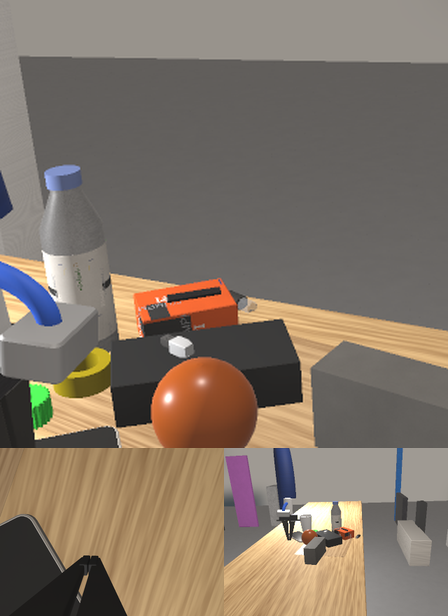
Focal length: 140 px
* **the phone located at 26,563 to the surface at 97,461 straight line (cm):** 11.0
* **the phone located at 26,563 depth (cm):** 12.2
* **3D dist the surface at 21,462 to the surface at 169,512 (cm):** 14.2
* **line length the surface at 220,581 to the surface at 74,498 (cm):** 17.2
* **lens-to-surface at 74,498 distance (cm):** 12.9
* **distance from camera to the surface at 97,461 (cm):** 12.7
